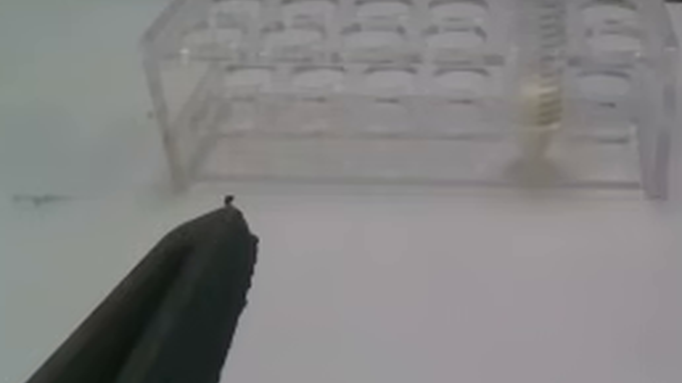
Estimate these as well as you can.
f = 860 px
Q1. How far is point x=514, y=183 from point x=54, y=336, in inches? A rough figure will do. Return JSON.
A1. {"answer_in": 8}

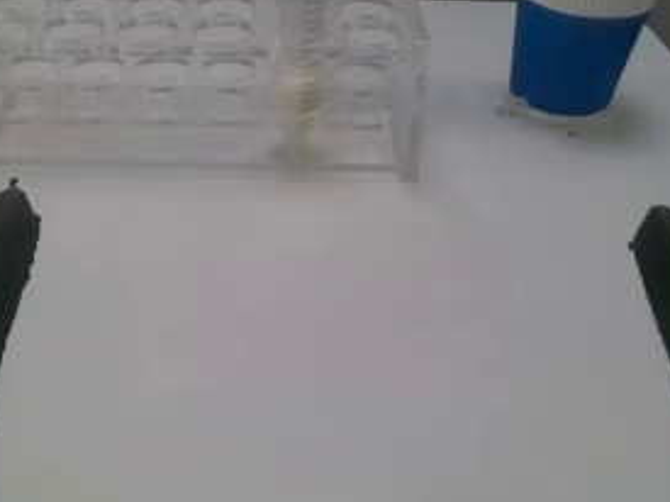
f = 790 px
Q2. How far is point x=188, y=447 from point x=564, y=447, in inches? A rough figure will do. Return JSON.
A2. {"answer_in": 5}

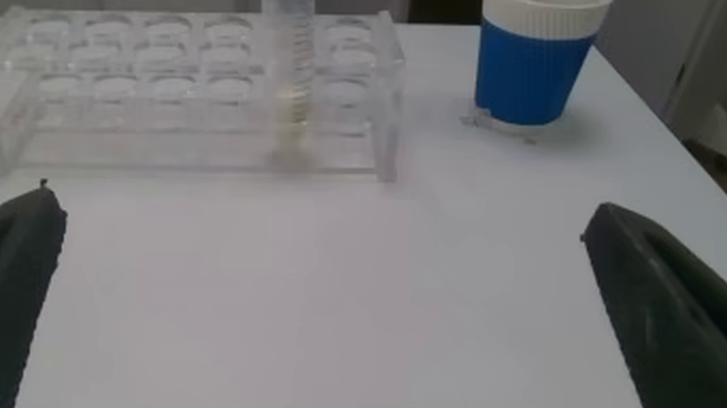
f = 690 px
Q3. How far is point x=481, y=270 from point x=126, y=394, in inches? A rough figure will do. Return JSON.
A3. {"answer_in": 7}

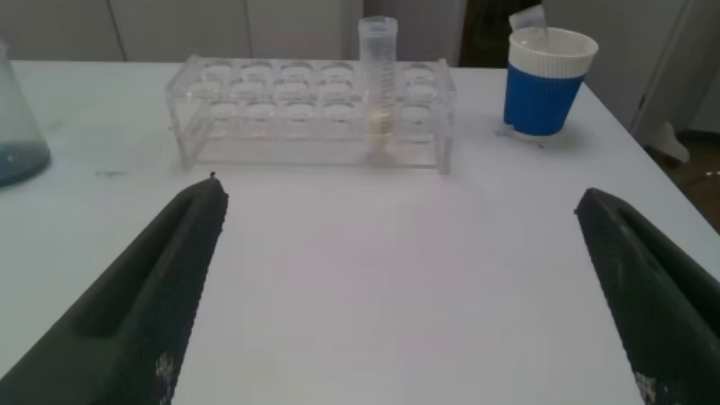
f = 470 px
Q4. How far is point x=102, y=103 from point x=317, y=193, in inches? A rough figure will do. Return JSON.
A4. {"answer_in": 12}

